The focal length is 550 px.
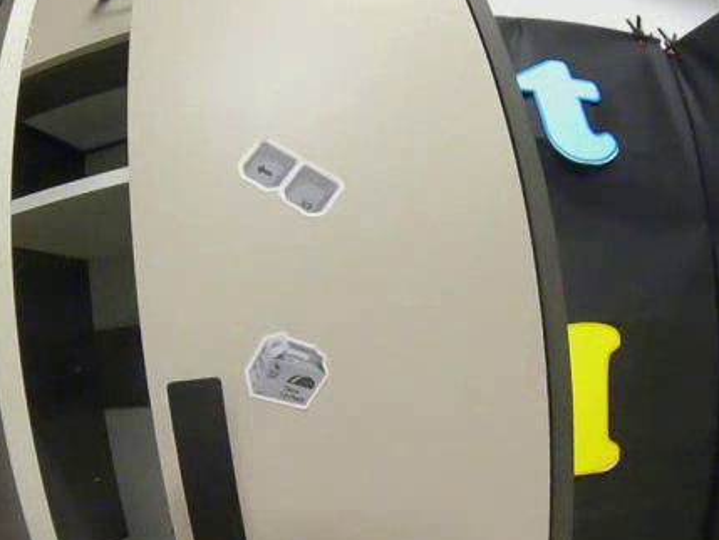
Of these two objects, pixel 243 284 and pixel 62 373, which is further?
pixel 62 373

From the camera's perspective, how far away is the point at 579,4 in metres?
1.169

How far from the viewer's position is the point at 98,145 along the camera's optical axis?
0.661 metres

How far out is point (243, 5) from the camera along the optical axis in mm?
371

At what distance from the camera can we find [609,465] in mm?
932

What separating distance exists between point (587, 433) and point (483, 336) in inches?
30.25

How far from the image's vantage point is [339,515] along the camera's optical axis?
30.6 cm

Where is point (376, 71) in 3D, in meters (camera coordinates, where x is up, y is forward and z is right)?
(0.164, 0.366, 0.015)

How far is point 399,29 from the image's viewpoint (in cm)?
37.6

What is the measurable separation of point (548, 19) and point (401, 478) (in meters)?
1.285

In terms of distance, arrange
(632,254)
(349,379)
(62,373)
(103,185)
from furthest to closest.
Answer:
(632,254) → (62,373) → (103,185) → (349,379)

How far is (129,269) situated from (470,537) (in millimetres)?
566

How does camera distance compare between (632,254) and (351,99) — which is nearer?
(351,99)

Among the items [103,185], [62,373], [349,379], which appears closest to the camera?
[349,379]

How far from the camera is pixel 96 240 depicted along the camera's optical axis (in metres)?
0.573

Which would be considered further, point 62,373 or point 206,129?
point 62,373

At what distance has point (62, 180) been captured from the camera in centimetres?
61.0

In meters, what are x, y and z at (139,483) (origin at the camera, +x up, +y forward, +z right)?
(-0.319, 0.627, -0.298)

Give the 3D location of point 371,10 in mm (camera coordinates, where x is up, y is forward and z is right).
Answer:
(233, 378, 14)

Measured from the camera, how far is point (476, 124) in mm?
365

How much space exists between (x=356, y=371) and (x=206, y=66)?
0.872 feet

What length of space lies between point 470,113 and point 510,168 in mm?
53

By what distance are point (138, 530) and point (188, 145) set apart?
1.973 ft
